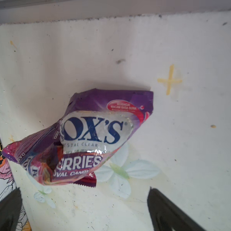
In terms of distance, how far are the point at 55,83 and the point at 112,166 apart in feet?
0.45

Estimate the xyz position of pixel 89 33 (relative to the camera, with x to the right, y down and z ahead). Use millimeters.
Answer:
(-28, -77, 131)

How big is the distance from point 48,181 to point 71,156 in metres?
0.03

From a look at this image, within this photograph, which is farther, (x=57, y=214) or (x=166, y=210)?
(x=57, y=214)

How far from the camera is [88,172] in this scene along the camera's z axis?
116 mm

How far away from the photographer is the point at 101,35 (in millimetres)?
130

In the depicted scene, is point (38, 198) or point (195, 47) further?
point (38, 198)

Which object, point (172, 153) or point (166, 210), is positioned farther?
point (172, 153)

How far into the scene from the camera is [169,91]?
13.5 cm

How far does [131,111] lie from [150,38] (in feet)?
0.20

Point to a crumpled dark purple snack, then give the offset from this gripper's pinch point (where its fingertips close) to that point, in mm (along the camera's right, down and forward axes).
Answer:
(95,136), offset (6, -39, 21)

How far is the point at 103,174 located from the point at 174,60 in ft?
0.54

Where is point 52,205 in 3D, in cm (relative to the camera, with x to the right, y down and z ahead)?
(-16.0, 21.7, 29.4)

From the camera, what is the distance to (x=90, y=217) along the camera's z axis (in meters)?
0.26

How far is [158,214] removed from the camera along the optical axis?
0.09 metres

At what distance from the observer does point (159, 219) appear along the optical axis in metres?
0.09

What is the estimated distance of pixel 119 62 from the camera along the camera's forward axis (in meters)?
0.14

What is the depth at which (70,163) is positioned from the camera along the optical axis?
99mm
